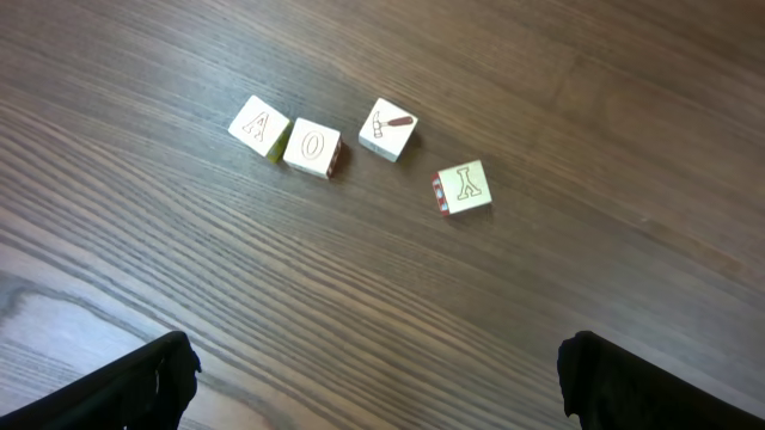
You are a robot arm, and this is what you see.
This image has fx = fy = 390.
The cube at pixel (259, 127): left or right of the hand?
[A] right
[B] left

B

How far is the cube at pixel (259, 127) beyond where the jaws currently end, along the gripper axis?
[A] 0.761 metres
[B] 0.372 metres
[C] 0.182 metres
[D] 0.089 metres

C

